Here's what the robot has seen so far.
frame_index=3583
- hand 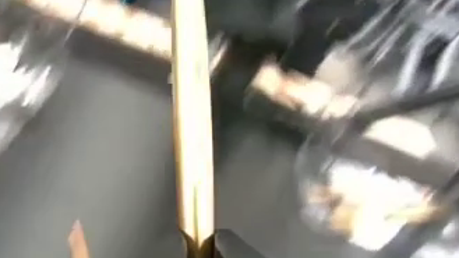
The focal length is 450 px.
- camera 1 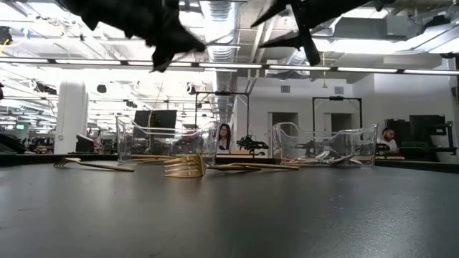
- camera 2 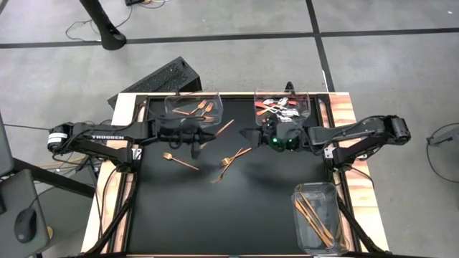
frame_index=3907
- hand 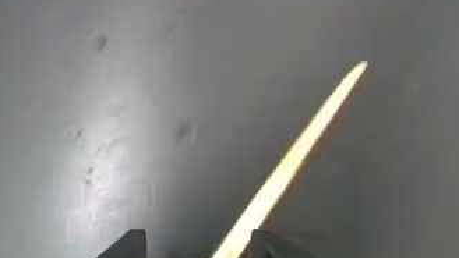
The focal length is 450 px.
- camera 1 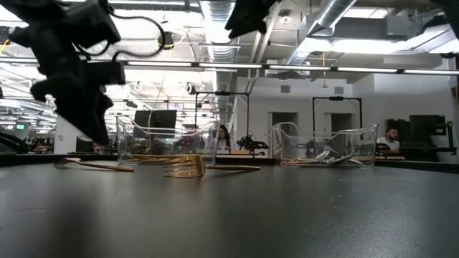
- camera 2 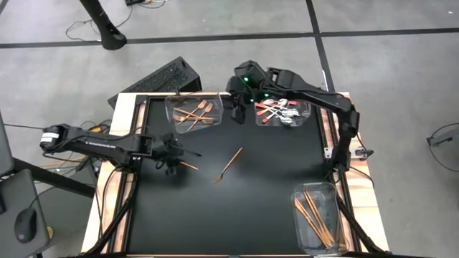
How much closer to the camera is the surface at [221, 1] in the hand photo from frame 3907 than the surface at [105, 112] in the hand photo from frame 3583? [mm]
341mm.
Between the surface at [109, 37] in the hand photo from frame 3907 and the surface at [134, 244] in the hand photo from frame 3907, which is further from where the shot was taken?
The surface at [109, 37] in the hand photo from frame 3907.
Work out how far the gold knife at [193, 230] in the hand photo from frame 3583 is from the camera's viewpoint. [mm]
93mm.
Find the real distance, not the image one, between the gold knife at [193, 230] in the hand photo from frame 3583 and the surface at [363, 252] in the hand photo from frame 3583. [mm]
449mm.
